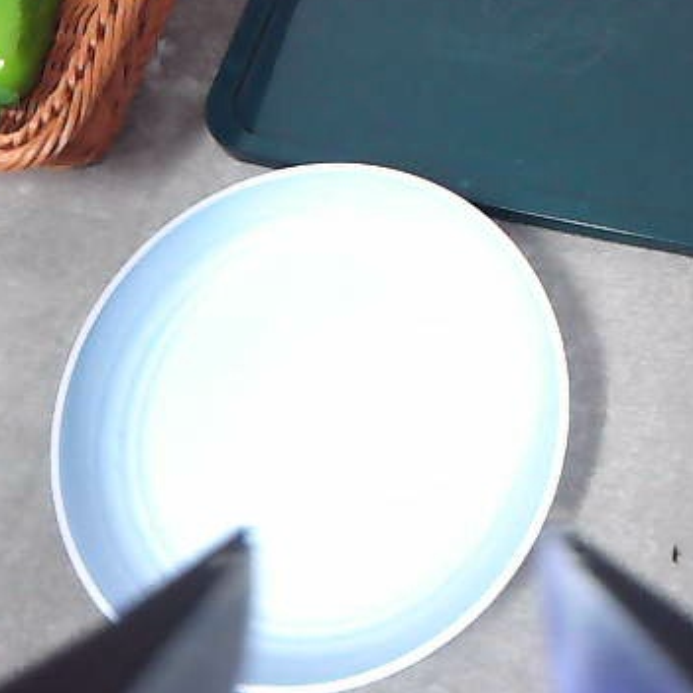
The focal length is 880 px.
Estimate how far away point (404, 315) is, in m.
0.350
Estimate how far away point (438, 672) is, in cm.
30.9
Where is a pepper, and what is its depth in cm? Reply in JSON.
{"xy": [16, 26], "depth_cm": 39.6}
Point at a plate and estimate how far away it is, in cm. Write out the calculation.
Pixel: (321, 369)
Opposite edges: (99, 301), (531, 546)
Size in the image = sqrt((531 - 99)^2 + (546 - 301)^2) = 497 px
Actual size ≈ 19.8 cm
Depth = focal length * actual size / size in the image = 880 * 19.8 / 497 = 35.1 cm
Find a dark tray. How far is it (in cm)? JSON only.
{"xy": [650, 75], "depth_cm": 35.1}
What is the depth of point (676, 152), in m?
0.339
